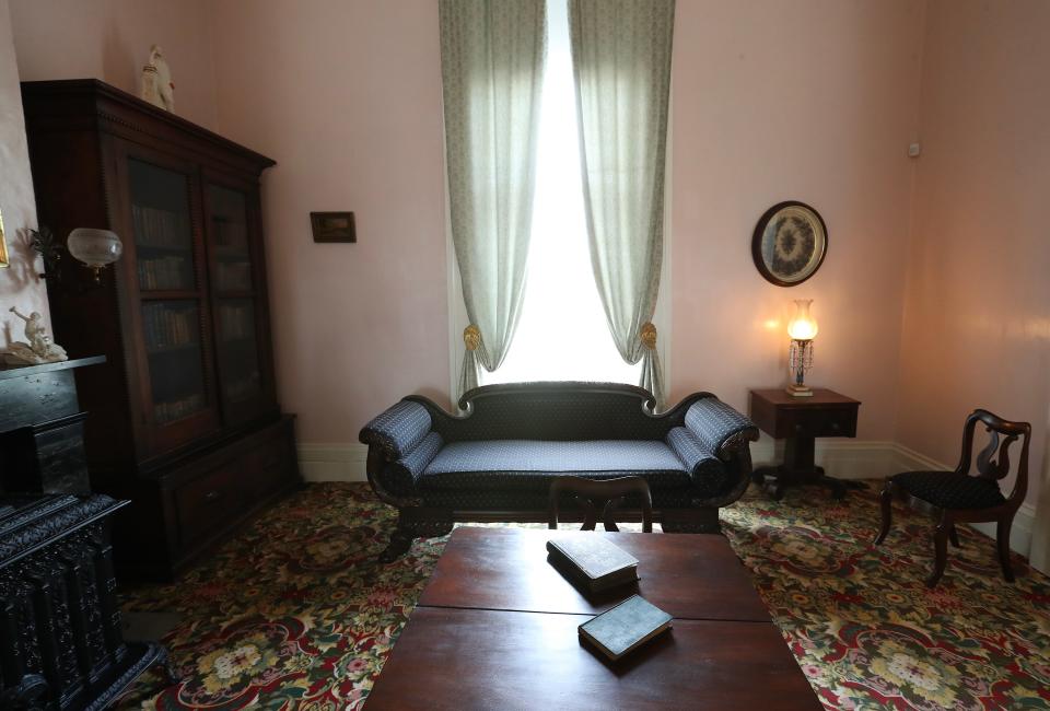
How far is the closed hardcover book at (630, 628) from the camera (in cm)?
122.5
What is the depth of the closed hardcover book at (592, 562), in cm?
147.9
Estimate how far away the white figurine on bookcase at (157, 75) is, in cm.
270.3
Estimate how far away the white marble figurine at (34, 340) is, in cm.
181.1
